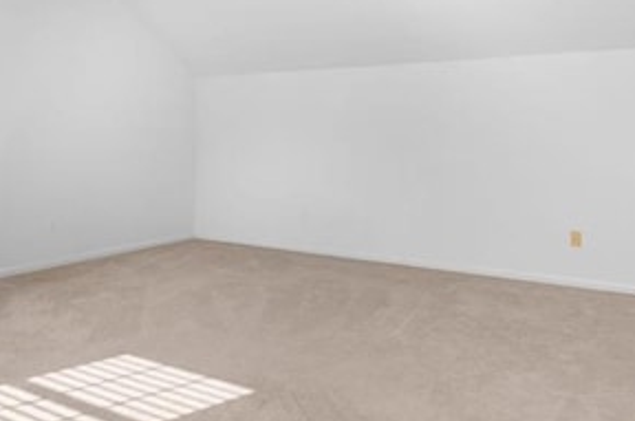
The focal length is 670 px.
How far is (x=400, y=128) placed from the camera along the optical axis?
6.08 m

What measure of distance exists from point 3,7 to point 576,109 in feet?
15.0

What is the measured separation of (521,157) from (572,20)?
3.78 feet

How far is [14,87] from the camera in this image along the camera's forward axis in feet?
17.0

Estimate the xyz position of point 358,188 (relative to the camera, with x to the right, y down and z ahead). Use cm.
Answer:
(36, -23, 635)

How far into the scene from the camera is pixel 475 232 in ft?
19.1

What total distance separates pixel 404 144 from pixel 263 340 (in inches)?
106

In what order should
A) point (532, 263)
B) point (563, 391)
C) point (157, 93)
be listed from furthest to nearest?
point (157, 93) → point (532, 263) → point (563, 391)

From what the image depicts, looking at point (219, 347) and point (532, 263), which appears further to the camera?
point (532, 263)

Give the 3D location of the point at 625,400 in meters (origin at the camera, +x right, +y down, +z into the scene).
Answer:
(1.36, 0.83, 3.30)

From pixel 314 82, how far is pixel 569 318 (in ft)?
10.3

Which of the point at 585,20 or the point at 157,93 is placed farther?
the point at 157,93

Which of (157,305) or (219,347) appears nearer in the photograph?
(219,347)

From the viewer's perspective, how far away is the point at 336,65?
6279 millimetres

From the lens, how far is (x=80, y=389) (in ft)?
10.5

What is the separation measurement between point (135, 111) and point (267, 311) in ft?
9.22

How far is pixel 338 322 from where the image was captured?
4.42 m

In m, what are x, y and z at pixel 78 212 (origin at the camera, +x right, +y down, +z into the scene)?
(-2.16, 0.01, 5.88)

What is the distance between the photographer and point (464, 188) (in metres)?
5.82

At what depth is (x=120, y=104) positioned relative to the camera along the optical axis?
6.19m

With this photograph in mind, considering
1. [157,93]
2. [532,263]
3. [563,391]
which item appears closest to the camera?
[563,391]

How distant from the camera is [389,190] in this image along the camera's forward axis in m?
6.19

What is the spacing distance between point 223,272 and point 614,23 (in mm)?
3519
